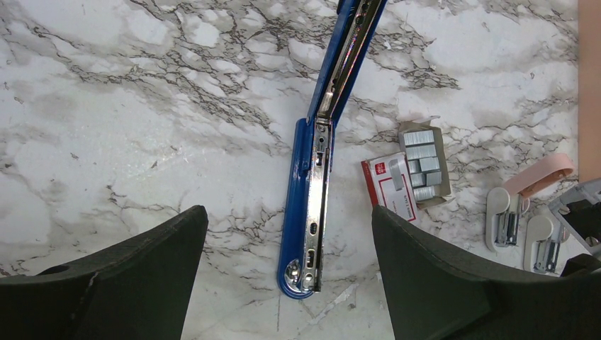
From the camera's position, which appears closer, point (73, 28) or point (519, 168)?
point (73, 28)

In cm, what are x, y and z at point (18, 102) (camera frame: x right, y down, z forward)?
(-20.6, -5.2, 22.0)

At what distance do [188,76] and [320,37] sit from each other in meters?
0.125

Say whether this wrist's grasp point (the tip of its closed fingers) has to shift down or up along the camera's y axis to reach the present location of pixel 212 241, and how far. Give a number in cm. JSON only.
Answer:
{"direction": "down", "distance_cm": 3.6}

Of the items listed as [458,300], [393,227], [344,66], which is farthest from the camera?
[344,66]

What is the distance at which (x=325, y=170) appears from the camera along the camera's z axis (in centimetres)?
24.6

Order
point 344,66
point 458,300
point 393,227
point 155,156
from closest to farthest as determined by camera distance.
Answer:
point 458,300
point 393,227
point 344,66
point 155,156

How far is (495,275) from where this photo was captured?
6.5 cm

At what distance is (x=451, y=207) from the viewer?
0.307 m

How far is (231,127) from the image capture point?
25.7 centimetres

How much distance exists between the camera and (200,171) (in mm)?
249

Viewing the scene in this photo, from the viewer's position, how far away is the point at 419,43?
1.022 feet

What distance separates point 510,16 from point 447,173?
0.210 m

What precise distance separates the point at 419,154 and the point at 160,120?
0.231m

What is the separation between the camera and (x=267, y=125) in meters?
0.265

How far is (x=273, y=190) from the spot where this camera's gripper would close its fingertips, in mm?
115

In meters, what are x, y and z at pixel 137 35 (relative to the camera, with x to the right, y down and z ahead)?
(-0.133, -0.111, 0.244)

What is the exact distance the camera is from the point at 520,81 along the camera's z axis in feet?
1.123

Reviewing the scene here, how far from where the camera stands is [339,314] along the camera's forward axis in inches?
10.61

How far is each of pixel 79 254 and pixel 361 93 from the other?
267 millimetres

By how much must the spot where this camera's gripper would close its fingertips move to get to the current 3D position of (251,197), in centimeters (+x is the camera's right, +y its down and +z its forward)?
(-3.6, 0.2, 10.8)

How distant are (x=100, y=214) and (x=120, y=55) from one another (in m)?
0.124

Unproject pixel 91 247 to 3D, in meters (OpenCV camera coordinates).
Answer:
(-0.157, 0.055, 0.225)

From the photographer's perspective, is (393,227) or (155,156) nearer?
(393,227)

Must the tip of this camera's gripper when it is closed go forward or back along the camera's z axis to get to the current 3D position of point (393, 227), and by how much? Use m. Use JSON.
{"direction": "back", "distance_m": 0.033}

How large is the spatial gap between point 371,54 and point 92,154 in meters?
0.255

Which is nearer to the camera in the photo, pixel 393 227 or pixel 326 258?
pixel 393 227
